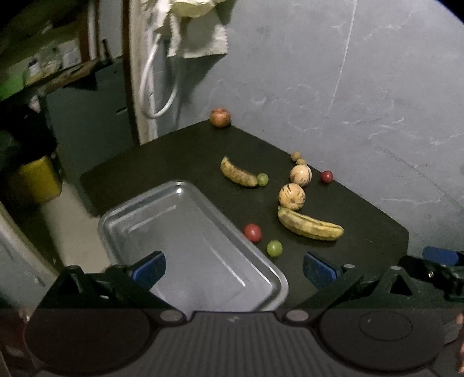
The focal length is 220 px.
After rotating the image 180 degrees, is the dark worktop @ <173, 156> on the left or right of the large banana @ <310, 226>? Right.
Starting a slow upward pan at the bottom of the picture, which would a viewer see before the other: the dark worktop @ <173, 156> or the large banana @ <310, 226>? The large banana.
A curtain drawn sideways across the camera's view hides the dark worktop @ <173, 156> sooner than the striped round fruit @ <291, 196>. Was it drawn from the right or left? Left.
From the camera's view, which of left or right makes the statement 'the large banana @ <310, 226> lies to the ___ of the apple @ <220, 117>' untrue? Left.
